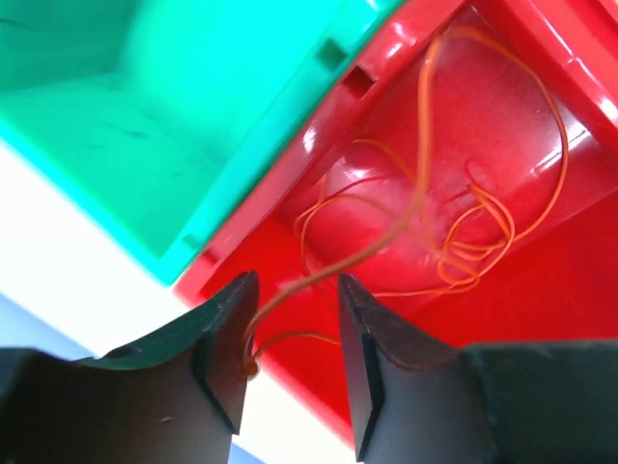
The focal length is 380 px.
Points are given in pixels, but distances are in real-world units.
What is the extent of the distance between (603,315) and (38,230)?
0.388 metres

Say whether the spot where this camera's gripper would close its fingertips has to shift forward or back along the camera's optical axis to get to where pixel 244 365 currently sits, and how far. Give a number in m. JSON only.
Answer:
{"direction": "back", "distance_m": 0.033}

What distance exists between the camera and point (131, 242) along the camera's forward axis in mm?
161

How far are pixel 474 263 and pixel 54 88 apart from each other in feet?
0.735

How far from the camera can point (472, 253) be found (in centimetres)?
19.1

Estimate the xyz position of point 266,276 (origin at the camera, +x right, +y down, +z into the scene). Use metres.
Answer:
(-0.023, 0.020, 0.195)

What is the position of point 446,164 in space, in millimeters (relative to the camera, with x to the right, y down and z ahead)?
(62, -33, 174)

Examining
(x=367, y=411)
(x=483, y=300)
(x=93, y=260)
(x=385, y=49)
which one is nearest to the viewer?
(x=367, y=411)

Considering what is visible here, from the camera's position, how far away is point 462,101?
15.9cm

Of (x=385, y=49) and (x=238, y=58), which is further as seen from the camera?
(x=238, y=58)

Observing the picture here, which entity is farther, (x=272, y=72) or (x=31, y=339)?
(x=31, y=339)

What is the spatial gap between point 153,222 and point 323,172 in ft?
0.279

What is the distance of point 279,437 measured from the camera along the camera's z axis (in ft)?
1.153

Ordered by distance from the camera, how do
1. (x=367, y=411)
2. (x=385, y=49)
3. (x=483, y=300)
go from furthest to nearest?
(x=483, y=300), (x=385, y=49), (x=367, y=411)

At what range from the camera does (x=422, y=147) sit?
0.173 m

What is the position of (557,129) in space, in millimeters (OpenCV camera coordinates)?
(100, -44, 152)

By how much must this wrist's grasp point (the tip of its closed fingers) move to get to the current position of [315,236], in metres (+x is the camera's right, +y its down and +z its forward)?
(0.008, -0.017, 0.070)

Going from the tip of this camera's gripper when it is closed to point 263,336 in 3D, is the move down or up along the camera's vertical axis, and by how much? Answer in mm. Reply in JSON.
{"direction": "down", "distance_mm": 30}

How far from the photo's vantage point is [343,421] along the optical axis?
0.175m

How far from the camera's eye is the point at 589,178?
15.6cm

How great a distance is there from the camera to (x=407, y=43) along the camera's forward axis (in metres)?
0.092

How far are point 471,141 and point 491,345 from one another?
15.1 centimetres

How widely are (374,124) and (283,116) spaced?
0.255ft

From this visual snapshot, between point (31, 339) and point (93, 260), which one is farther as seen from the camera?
point (31, 339)

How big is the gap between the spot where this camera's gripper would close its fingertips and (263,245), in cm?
6.0

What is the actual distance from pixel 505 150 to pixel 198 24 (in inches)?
6.06

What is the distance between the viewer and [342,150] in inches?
7.34
